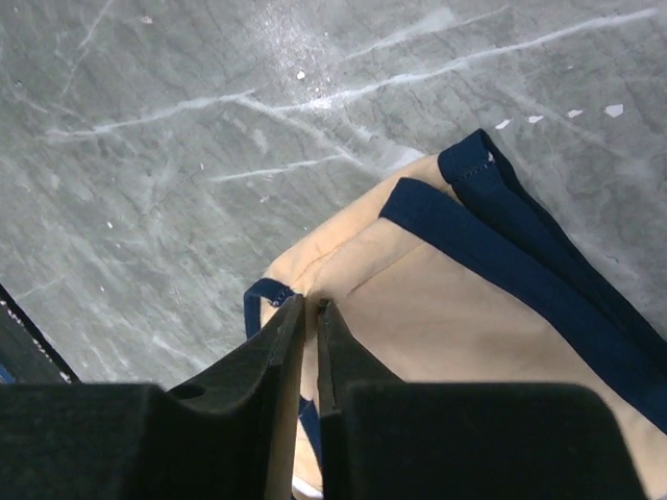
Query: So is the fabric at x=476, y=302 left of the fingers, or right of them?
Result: Right.
